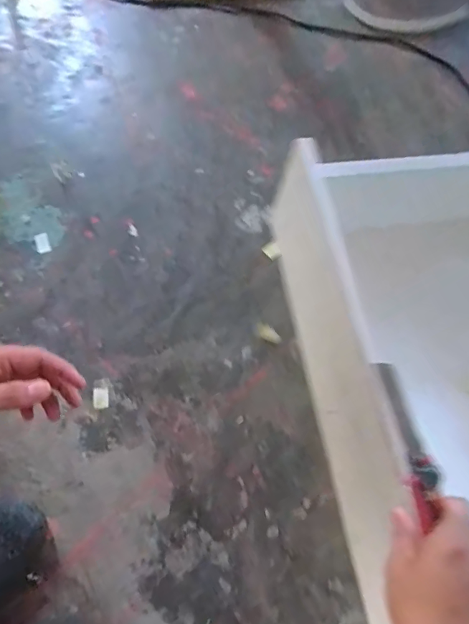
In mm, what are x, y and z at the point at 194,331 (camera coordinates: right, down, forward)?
(-61, 30, 696)

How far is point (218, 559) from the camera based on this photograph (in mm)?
585

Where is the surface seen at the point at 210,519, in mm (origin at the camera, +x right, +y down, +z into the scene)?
(-33, 279, 603)

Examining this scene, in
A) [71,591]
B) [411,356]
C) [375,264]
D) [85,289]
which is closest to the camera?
[71,591]

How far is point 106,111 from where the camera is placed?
2.747ft

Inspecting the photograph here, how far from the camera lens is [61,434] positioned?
627 millimetres

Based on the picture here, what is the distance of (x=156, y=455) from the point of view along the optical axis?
0.629 metres

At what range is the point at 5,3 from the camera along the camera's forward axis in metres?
0.942

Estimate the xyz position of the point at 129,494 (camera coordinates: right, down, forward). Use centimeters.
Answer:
(-14.2, 24.8, 60.9)

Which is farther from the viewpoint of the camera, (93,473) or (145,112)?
(145,112)

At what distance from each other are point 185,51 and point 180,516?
827 millimetres

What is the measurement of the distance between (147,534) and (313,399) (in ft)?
0.945

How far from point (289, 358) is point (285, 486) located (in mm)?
179

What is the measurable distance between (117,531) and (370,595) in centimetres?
33.2

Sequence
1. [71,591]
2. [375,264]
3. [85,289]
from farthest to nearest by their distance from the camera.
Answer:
[375,264], [85,289], [71,591]

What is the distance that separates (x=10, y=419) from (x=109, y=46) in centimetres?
71.8

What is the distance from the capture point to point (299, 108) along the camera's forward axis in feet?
2.766

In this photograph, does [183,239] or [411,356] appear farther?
[411,356]

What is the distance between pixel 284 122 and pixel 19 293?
0.543 meters

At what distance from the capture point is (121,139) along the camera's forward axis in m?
0.816

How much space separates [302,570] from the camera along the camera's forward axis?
585 mm

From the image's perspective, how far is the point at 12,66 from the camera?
2.945 ft
